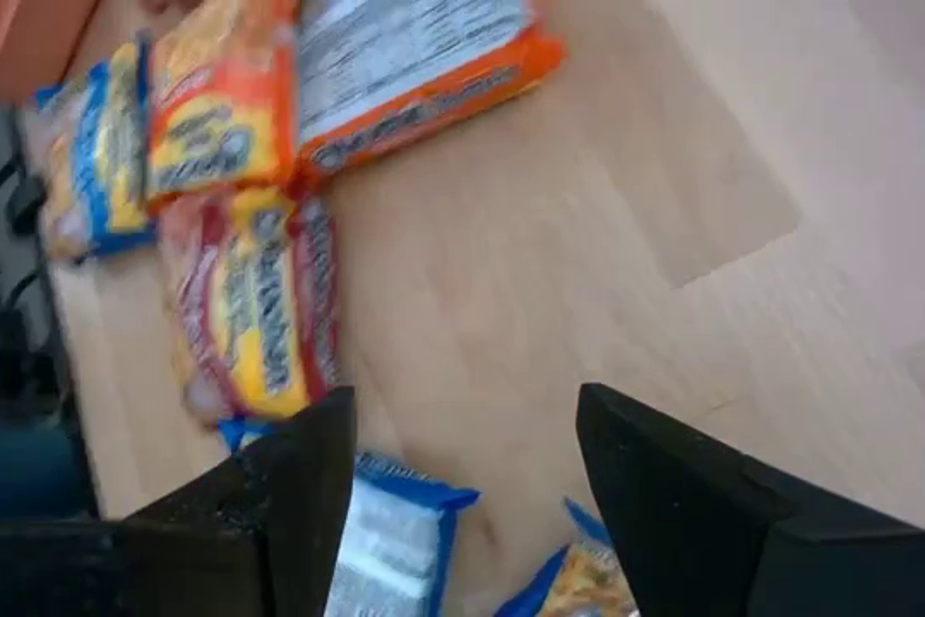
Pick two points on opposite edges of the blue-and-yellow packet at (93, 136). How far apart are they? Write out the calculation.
Actual size ≈ 12.4 cm
Edge pixels: (92, 68), (97, 254)
Size in the image = sqrt((97 - 92)^2 + (254 - 68)^2) = 186 px
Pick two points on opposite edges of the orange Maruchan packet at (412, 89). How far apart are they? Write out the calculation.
Actual size ≈ 10.9 cm
Edge pixels: (300, 89), (525, 89)
Size in the image = 525 - 300 = 225 px
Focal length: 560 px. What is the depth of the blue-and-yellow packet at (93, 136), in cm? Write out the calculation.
Distance from the camera = focal length * actual size / size in the image = 560 * 12.4 / 186 = 37.3 cm
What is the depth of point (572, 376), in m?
0.229
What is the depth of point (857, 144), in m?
0.190
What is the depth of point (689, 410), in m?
0.207
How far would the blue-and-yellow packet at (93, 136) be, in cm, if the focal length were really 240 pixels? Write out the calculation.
Distance from the camera = focal length * actual size / size in the image = 240 * 12.4 / 186 = 16.0 cm
